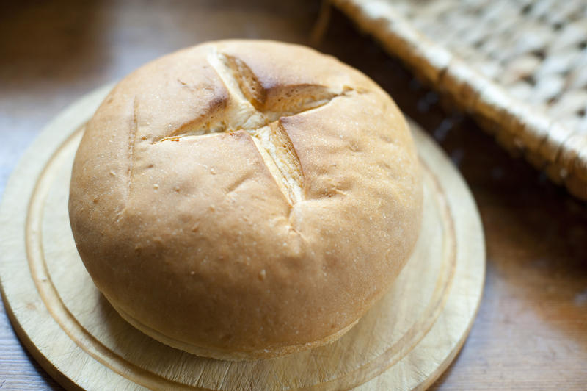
estimated depth of the bread loaf ... 37.2 cm
breadth of the bread loaf ... 19.5 cm
